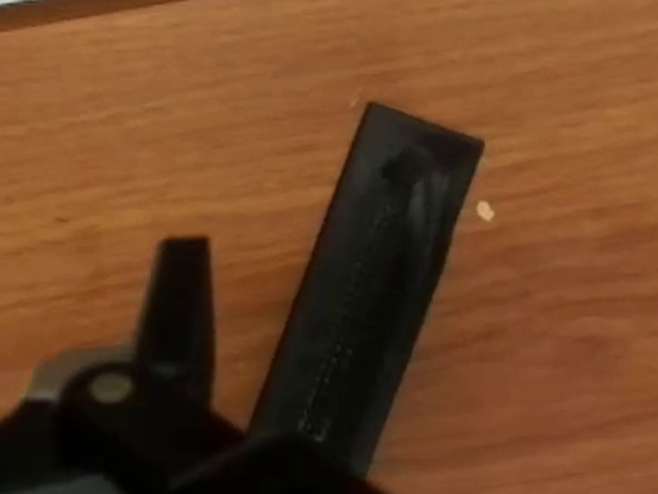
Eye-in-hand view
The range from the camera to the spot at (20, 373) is 12.0 inches.
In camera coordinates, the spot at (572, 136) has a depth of 11.9 inches.
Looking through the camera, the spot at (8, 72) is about 11.4 inches away.
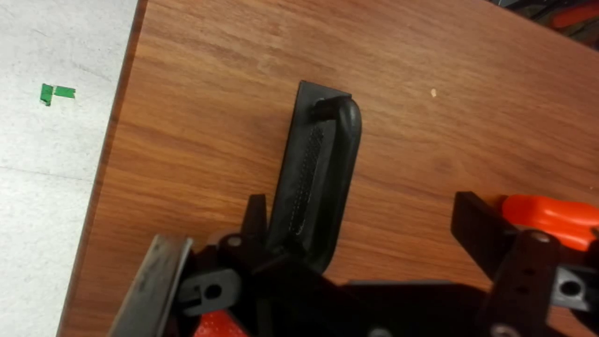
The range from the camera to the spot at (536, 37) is 9.9 inches.
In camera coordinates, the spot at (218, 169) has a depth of 8.0 inches.
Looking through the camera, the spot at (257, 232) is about 4.9 inches away.
